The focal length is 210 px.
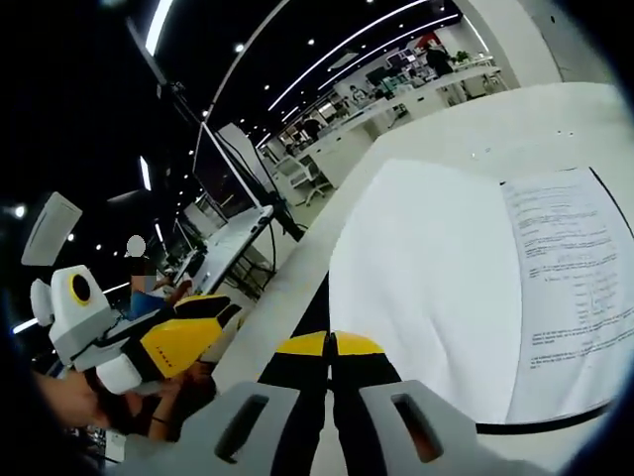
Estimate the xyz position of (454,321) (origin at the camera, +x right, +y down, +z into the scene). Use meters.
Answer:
(0.119, 0.072, 0.157)

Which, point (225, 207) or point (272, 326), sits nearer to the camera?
point (272, 326)

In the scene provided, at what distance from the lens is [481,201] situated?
228 millimetres

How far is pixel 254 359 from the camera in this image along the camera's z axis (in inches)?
12.07

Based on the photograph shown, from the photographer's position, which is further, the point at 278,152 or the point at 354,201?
the point at 278,152

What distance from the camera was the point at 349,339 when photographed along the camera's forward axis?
0.329 ft

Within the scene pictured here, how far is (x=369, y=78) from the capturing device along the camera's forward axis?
13.855 feet

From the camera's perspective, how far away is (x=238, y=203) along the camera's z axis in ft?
1.578

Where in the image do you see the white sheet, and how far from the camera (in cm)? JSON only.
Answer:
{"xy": [425, 278], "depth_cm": 21.6}

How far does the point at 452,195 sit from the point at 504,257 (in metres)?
0.155

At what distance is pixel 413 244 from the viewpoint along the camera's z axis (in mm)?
267

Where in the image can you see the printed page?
(569, 257)

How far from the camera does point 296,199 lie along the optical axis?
351.4cm

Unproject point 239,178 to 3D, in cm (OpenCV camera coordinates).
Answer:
(-17.3, -12.9, 38.2)

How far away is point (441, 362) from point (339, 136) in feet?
8.905

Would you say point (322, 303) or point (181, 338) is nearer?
point (181, 338)

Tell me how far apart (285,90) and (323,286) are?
580.6cm

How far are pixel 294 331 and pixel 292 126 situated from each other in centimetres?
584.9

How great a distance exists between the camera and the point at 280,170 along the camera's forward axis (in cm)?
324.2
